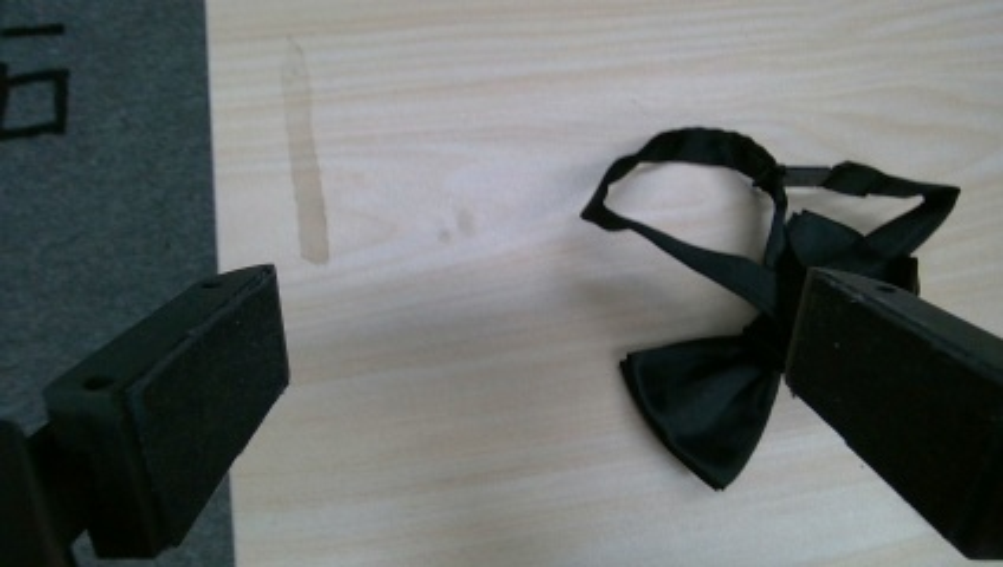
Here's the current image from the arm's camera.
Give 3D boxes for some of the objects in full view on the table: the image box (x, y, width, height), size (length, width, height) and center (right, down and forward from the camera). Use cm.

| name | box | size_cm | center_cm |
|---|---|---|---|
| black bow tie | [582, 128, 376, 361] | [13.6, 9.6, 3.7] | [8.2, -1.7, 16.8] |

